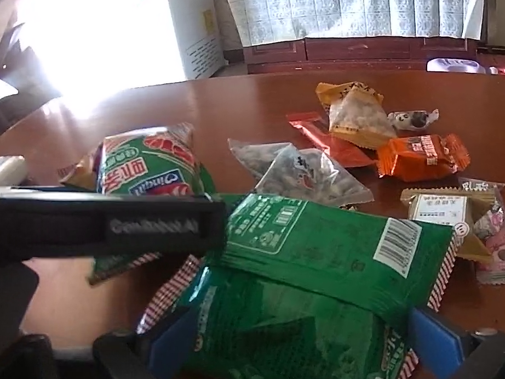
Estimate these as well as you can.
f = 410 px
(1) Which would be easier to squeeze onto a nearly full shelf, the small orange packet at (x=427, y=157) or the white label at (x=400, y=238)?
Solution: the white label
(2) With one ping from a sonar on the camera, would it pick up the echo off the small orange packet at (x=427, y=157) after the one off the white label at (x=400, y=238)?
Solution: yes
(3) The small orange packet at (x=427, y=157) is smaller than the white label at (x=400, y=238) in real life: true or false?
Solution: false
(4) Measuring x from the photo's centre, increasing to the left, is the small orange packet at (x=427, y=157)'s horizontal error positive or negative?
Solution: negative
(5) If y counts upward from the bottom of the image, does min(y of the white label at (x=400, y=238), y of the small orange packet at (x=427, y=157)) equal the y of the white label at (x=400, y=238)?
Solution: yes
